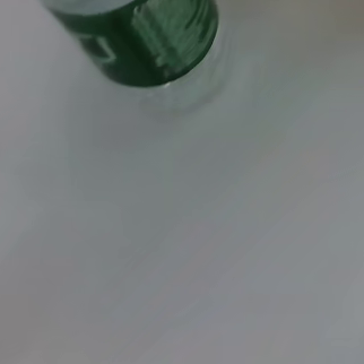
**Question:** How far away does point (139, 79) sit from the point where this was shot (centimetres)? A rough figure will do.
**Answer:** About 28 cm.

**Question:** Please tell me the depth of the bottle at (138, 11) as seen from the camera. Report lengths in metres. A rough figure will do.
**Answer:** About 0.25 m from the camera.

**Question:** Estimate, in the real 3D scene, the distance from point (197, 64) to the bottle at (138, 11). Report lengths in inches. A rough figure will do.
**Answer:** Looks like 2 in.

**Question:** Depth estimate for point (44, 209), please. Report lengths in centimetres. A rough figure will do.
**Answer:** It's about 32 cm away.

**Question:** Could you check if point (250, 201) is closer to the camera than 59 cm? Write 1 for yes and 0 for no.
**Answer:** 1

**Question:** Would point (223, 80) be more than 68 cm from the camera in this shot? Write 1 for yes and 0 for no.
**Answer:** 0

